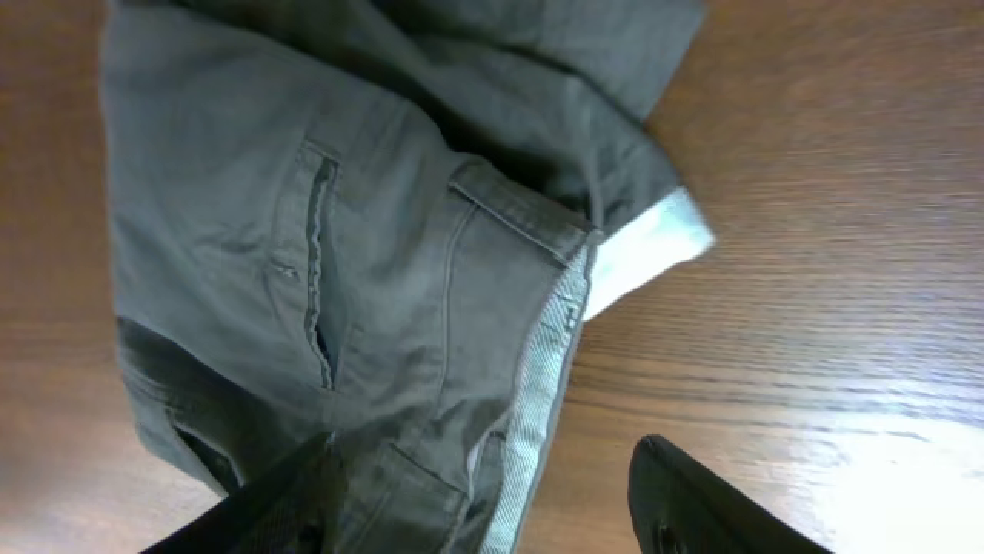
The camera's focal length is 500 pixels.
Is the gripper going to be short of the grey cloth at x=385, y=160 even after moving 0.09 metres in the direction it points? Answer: Yes.
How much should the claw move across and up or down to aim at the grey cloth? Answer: The offset is 0.041 metres to the left and 0.030 metres up.
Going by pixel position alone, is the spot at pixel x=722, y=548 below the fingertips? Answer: Yes.
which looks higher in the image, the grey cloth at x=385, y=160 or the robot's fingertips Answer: In the image, the grey cloth at x=385, y=160 appears higher than the robot's fingertips.
